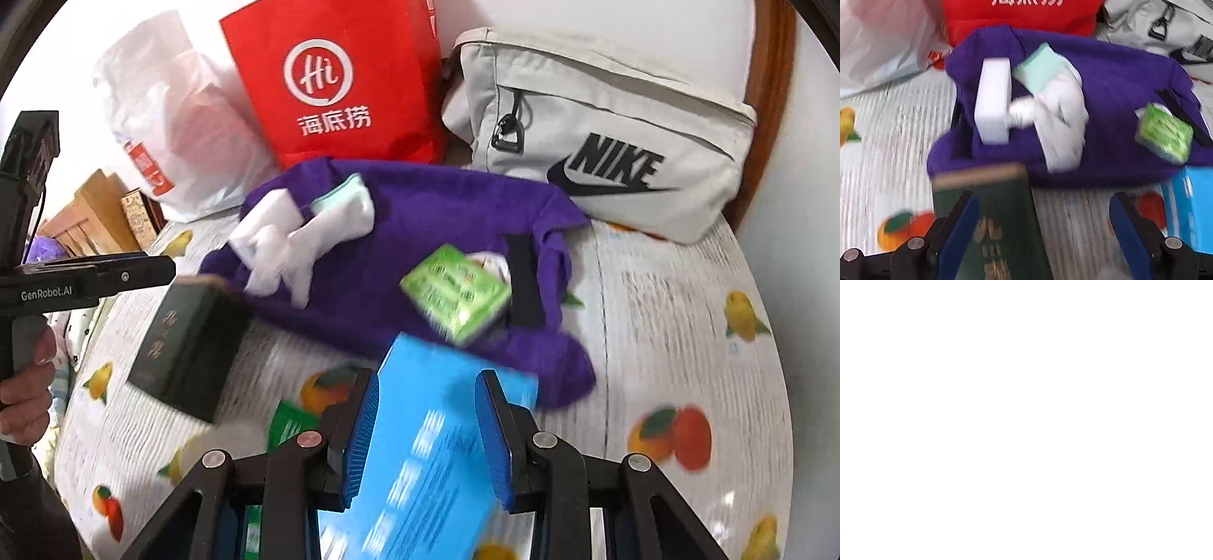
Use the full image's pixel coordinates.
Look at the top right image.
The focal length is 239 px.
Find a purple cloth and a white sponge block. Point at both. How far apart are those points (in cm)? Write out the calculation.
Purple cloth: pixel (1106, 97), depth ≈ 32.0 cm
White sponge block: pixel (992, 101), depth ≈ 22.3 cm
Gap in the image plane ≈ 13.7 cm
Depth gap = 32.0 - 22.3 = 9.7 cm
Distance = √(gap in the image plane² + depth gap²) = √(13.7² + 9.7²) = 16.8 cm
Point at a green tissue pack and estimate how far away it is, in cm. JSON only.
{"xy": [1164, 134], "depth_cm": 27.2}
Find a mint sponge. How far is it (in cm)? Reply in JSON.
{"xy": [1038, 66], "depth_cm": 30.4}
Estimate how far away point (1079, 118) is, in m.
0.238
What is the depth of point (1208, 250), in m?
0.176
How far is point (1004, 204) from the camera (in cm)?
17.1
